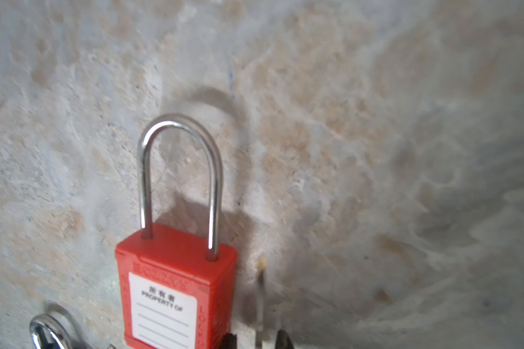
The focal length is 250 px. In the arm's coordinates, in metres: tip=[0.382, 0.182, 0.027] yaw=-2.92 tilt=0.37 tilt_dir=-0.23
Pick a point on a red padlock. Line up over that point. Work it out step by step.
Red padlock: pixel (177, 274)
Where the gripper would land: (254, 329)
Gap right in the picture ≈ -0.019 m
Gap up in the picture ≈ 0.034 m
Picture right, in the arm's axes = (cos(yaw), sin(yaw)) = (cos(-2.92), sin(-2.92)) = (-0.976, -0.220)
Picture up, in the arm's axes = (-sin(yaw), cos(yaw)) = (0.220, -0.976)
Move = gap right · picture right + gap up · picture up = -0.019 · (-0.976, -0.220) + 0.034 · (0.220, -0.976) = (0.026, -0.029) m
New position = tip + move = (0.382, 0.182) + (0.026, -0.029) = (0.408, 0.153) m
Distance to move = √(0.026² + (-0.029)²) = 0.039 m
Lined up before the move (within 0.02 m)? 0.039 ≥ 0.02, so no
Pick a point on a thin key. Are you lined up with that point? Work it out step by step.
Thin key: pixel (259, 331)
Where the gripper would land: (254, 329)
Gap right in the picture ≈ 0.002 m
Gap up in the picture ≈ 0.000 m
Picture right, in the arm's axes = (cos(yaw), sin(yaw)) = (cos(-2.92), sin(-2.92)) = (-0.976, -0.220)
Picture up, in the arm's axes = (-sin(yaw), cos(yaw)) = (0.220, -0.976)
Move = gap right · picture right + gap up · picture up = 0.002 · (-0.976, -0.220) + 0.000 · (0.220, -0.976) = (-0.002, 0.000) m
New position = tip + move = (0.382, 0.182) + (-0.002, 0.000) = (0.380, 0.182) m
Distance to move = √((-0.002)² + 0.000²) = 0.002 m
Lined up (within 0.02 m)? 0.002 < 0.02, so yes
